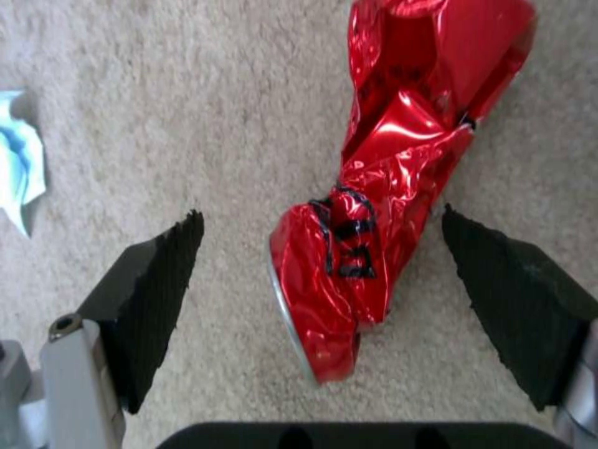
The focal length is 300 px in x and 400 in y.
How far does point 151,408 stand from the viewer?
0.227 m

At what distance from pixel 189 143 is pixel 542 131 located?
7.04 inches

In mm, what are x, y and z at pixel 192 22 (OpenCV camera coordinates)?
(-65, -91, 182)

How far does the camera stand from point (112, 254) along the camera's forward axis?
24.0 centimetres

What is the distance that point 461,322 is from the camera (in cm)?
12.4

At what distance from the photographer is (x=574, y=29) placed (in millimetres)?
104

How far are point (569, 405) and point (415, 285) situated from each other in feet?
0.212

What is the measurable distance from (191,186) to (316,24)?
0.347 ft

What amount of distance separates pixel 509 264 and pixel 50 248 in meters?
0.356

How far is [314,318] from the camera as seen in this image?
0.102m

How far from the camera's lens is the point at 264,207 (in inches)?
6.63

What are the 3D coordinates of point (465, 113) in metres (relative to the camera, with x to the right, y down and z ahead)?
(0.050, -0.025, 0.091)

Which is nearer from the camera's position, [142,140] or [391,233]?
[391,233]

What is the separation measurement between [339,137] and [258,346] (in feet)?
0.326

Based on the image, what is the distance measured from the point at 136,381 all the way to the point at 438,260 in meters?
0.114

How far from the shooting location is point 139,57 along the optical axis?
0.683 feet

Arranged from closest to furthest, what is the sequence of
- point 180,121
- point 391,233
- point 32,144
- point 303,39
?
point 391,233
point 303,39
point 180,121
point 32,144

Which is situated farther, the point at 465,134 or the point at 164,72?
the point at 164,72

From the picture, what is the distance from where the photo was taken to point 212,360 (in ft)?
0.638

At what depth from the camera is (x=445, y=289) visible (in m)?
0.127

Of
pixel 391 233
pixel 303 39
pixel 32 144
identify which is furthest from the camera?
pixel 32 144

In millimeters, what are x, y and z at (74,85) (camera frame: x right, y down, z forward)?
(-186, -85, 248)

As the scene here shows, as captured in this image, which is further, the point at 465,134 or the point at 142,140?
the point at 142,140
